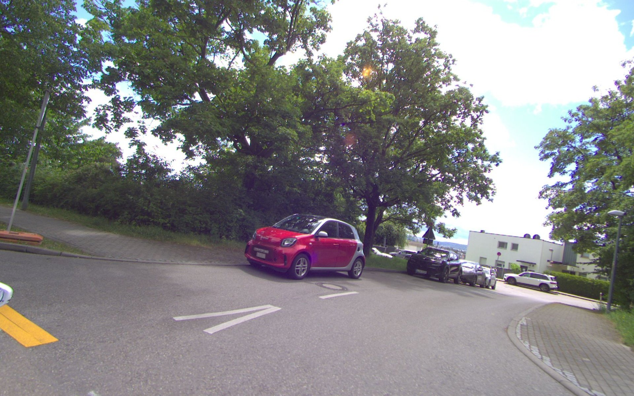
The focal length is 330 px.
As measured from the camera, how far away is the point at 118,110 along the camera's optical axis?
12138 millimetres

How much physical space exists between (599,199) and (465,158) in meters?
6.80

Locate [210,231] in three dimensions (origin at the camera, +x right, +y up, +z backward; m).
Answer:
(-3.94, -0.87, -11.83)

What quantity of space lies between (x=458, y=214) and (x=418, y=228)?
1118cm

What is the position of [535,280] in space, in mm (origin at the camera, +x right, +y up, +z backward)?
(21667, -7053, -32497)

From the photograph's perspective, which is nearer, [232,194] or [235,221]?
[235,221]

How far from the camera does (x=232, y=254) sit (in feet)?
30.2

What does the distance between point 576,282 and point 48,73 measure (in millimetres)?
43591

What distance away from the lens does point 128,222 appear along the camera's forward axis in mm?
10785

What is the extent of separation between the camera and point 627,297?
54.2 ft

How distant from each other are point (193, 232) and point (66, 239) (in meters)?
3.92

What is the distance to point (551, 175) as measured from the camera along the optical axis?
2124 centimetres

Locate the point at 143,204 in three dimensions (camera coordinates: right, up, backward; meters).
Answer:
(-5.54, 0.08, -10.32)

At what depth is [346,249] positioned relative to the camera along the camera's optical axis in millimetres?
8827

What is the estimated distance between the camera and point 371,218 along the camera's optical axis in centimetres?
2076

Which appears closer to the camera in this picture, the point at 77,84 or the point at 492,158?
the point at 77,84

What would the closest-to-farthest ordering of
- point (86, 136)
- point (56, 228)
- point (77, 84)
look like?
1. point (56, 228)
2. point (77, 84)
3. point (86, 136)

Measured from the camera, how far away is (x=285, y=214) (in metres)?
17.6

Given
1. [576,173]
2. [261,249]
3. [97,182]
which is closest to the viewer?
[261,249]

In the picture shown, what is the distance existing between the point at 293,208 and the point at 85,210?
945 cm

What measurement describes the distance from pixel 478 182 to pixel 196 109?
1500 centimetres

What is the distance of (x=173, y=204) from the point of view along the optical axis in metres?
11.0

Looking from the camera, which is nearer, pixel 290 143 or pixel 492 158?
pixel 290 143
